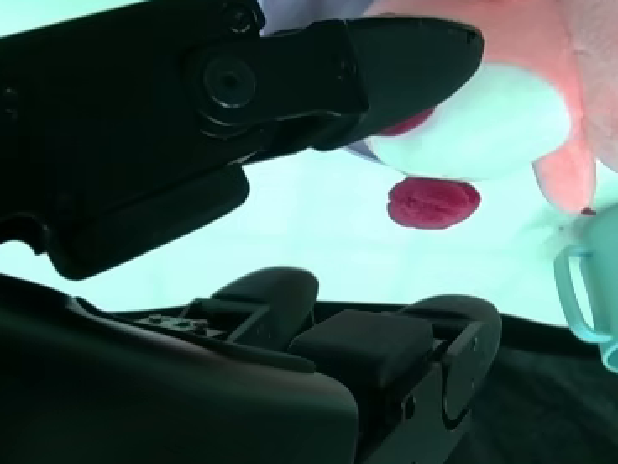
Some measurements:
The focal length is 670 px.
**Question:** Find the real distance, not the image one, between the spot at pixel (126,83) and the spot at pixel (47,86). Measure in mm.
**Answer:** 9 mm

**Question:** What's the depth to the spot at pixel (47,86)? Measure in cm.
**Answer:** 7.8 cm

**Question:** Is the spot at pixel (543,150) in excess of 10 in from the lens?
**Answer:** No

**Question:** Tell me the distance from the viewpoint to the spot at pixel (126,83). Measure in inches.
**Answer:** 3.3 in

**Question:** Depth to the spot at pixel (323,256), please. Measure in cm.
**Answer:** 48.0 cm

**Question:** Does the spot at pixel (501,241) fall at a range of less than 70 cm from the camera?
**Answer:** Yes

